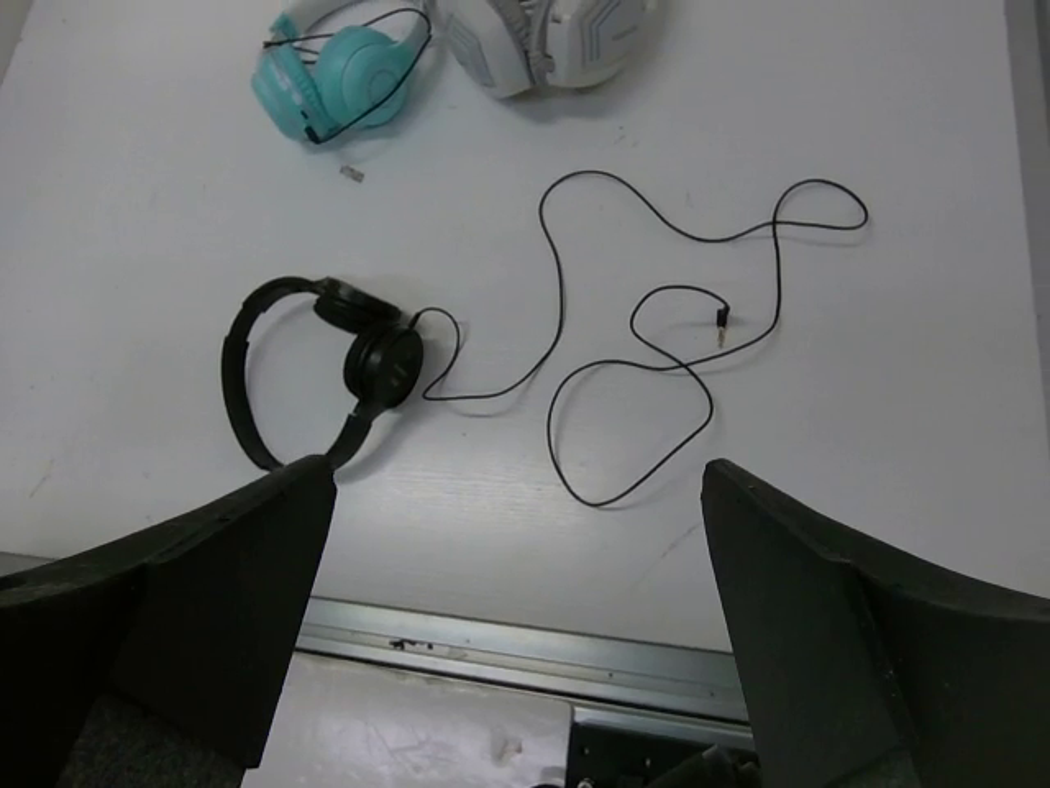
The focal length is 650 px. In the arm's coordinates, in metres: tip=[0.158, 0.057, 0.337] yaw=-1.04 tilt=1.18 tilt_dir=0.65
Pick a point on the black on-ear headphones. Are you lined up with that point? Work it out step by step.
Black on-ear headphones: pixel (384, 360)
Going straight down, the gripper lands at: (664, 547)
Gap right in the picture ≈ -0.193 m
Gap up in the picture ≈ 0.134 m
Picture right, in the arm's axes = (cos(yaw), sin(yaw)) = (cos(-1.04), sin(-1.04)) = (0.506, -0.862)
Picture up, in the arm's axes = (-sin(yaw), cos(yaw)) = (0.862, 0.506)
Move = gap right · picture right + gap up · picture up = -0.193 · (0.506, -0.862) + 0.134 · (0.862, 0.506) = (0.018, 0.234) m
Target = tip + move = (0.158, 0.057) + (0.018, 0.234) = (0.176, 0.291) m
Distance to move = √(0.018² + 0.234²) = 0.235 m
Lined up (within 0.02 m)? 0.235 ≥ 0.02, so no
